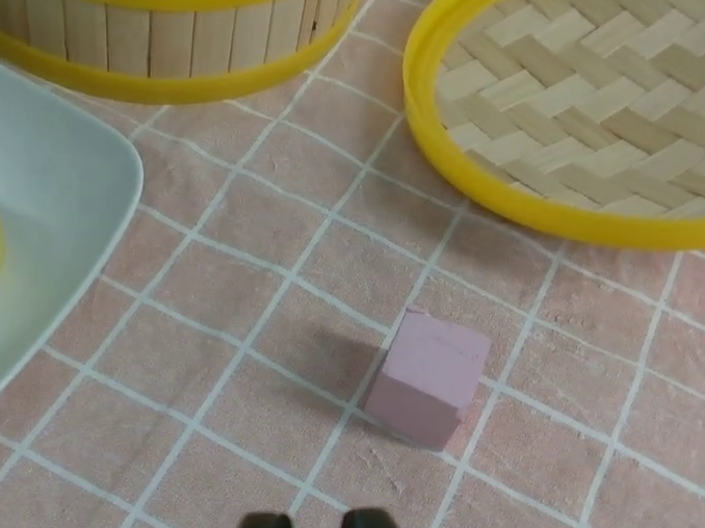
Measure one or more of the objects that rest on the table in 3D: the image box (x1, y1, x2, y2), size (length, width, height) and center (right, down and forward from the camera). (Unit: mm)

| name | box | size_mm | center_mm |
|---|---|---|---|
| pink cube | [364, 308, 491, 451] | [38, 34, 35] | [27, 47, 362] |

